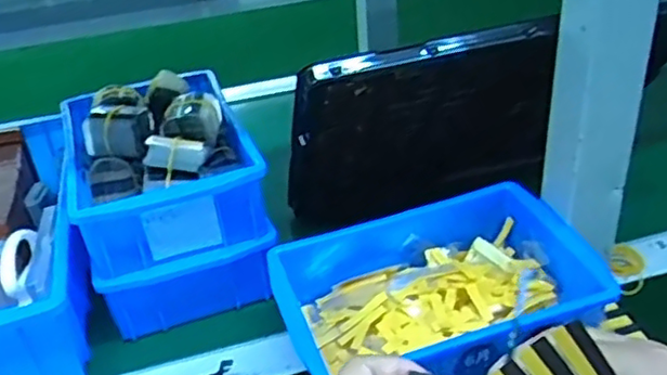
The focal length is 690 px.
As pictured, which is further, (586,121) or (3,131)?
(3,131)

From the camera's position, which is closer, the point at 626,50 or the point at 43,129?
the point at 626,50

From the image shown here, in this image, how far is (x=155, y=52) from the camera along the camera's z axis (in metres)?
1.029

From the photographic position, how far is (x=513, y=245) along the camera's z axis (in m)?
0.537

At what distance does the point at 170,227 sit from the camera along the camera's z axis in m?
0.481

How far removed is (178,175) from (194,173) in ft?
0.042

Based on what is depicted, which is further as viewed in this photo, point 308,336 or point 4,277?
point 4,277

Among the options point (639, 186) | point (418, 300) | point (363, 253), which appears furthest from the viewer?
point (639, 186)

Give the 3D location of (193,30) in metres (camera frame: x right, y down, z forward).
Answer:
(-0.208, -0.232, 1.025)

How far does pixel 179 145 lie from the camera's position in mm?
495

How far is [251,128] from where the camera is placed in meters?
0.736

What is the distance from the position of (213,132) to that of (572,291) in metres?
0.285

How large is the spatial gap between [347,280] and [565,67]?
21.6cm

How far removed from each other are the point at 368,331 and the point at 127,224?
0.178m

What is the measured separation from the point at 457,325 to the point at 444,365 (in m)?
0.046

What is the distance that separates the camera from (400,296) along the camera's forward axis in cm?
48.9

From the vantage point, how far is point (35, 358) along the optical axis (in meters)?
0.457

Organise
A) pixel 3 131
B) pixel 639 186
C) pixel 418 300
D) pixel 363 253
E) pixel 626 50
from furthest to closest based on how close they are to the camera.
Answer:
pixel 639 186 > pixel 3 131 > pixel 363 253 > pixel 418 300 > pixel 626 50

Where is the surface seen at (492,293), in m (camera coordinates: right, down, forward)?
(0.110, 0.073, 0.478)

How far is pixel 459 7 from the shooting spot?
0.861 meters

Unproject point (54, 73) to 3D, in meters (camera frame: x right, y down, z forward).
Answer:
(-0.404, -0.166, 1.003)

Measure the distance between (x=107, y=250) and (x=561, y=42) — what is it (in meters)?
0.327

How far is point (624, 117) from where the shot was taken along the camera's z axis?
434mm
